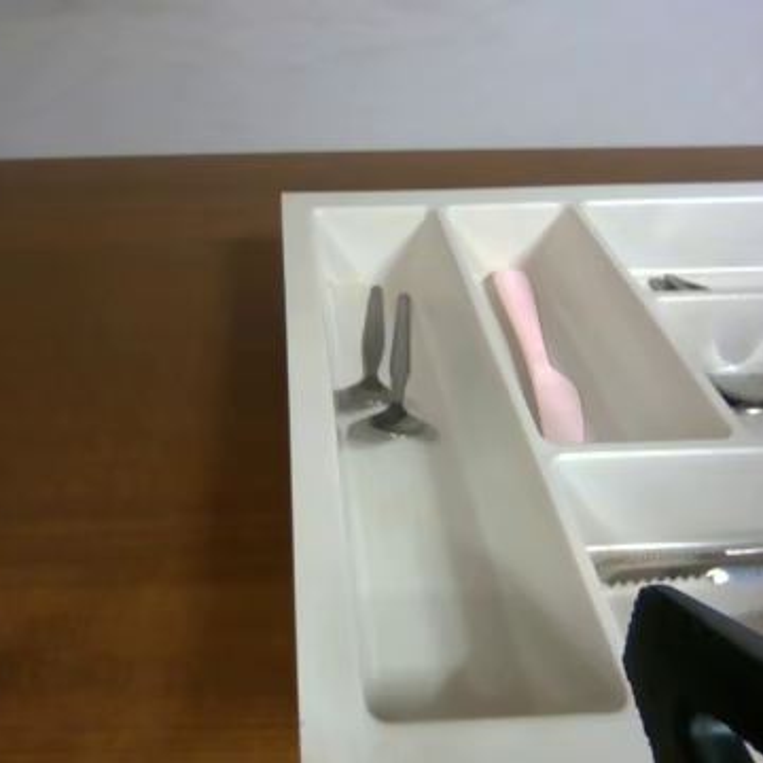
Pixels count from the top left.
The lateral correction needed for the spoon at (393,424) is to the right.
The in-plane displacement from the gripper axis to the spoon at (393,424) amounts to 2 in right and 4 in down.
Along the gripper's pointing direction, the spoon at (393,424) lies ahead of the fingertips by 9 in.
